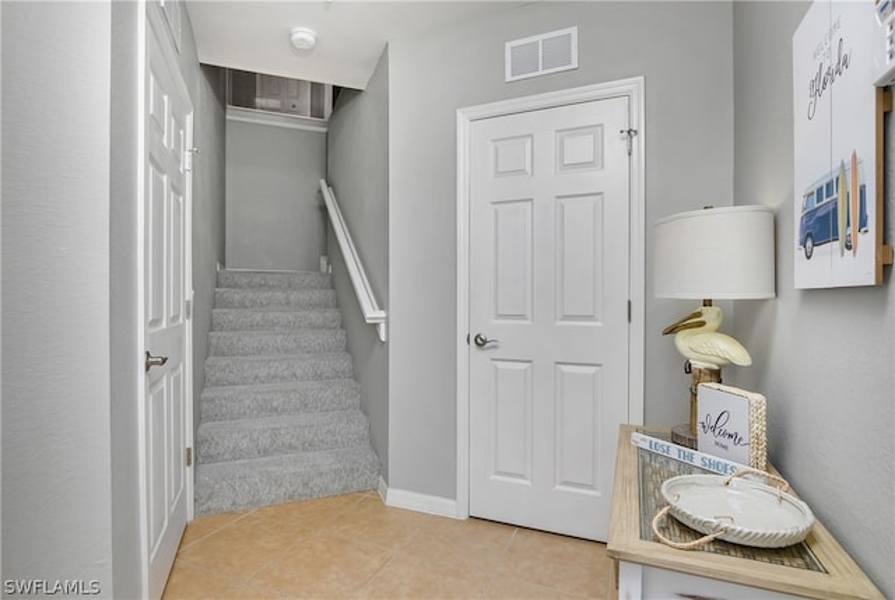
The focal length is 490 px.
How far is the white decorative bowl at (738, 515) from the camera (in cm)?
99.5
